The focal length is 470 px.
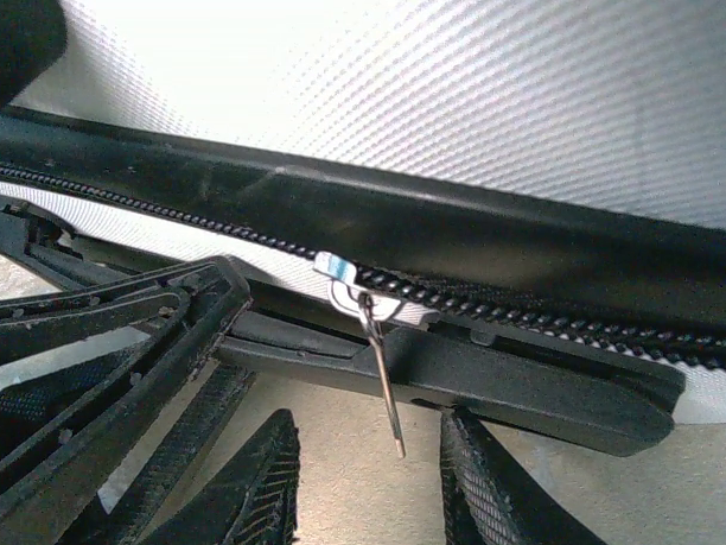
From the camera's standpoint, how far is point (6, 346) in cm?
10.7

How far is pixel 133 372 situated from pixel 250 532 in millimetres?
53

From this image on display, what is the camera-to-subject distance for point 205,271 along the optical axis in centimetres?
11.5

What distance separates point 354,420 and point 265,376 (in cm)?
3.9

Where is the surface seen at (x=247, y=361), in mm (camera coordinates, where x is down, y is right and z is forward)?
(22, -29, 117)

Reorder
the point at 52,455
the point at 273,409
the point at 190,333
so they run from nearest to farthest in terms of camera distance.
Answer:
the point at 52,455 → the point at 190,333 → the point at 273,409

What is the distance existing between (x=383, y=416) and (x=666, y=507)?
8.5 cm

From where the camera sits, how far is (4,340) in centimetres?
10.6

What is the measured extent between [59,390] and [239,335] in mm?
49

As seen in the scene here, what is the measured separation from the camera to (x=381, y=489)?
0.147 meters

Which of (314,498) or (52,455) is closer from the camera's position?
(52,455)

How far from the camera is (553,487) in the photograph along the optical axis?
0.449ft

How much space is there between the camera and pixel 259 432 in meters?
0.081

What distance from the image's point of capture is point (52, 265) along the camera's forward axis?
133 mm

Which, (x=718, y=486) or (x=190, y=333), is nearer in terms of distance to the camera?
(x=190, y=333)

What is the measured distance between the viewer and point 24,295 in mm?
226

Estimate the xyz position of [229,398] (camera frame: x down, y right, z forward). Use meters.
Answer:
(0.034, -0.036, 0.124)
